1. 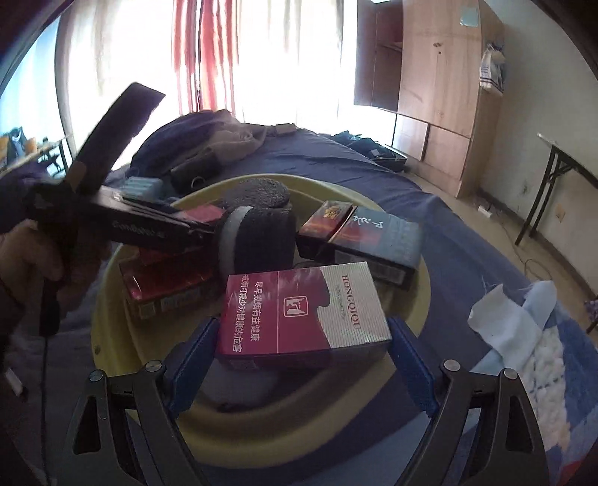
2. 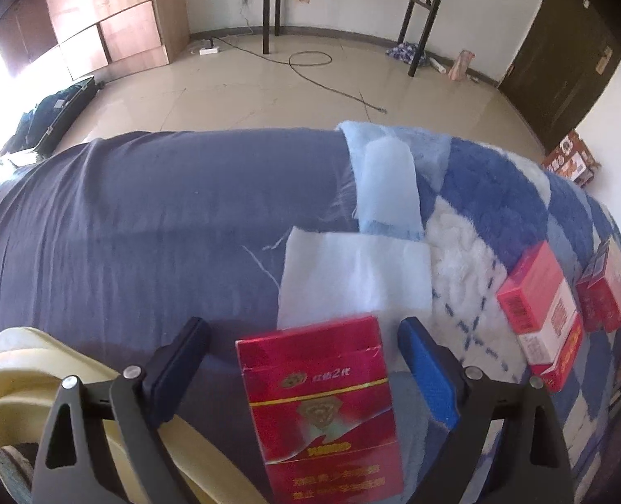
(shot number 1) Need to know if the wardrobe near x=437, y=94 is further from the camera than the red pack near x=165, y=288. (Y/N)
Y
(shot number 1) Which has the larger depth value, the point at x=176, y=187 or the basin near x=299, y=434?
The point at x=176, y=187
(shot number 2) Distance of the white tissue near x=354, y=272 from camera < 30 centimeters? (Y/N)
Y
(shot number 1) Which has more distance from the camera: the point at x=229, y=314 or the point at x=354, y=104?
The point at x=354, y=104
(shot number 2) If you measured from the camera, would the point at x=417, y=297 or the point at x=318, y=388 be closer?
The point at x=318, y=388
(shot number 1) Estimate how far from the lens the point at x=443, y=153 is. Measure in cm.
Around 129.6 centimeters
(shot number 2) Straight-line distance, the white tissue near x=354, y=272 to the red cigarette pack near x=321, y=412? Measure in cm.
Around 6.1 centimeters
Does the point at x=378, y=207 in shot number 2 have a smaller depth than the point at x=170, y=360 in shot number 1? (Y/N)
N
